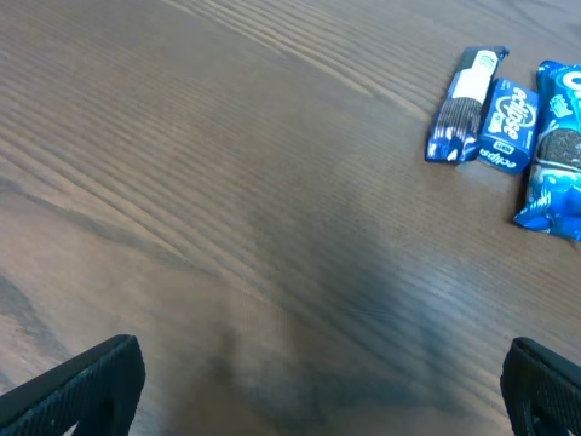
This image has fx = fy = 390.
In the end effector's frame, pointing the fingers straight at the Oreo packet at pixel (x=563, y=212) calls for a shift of 14.4 cm right and 2.6 cm down.
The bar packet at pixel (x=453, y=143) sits 25.8 cm from the camera.
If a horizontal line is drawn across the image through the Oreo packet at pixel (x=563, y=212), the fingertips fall below it.
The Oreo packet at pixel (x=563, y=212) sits 23.0 cm from the camera.
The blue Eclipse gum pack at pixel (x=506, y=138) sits 26.5 cm from the camera.
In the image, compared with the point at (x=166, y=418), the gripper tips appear higher.
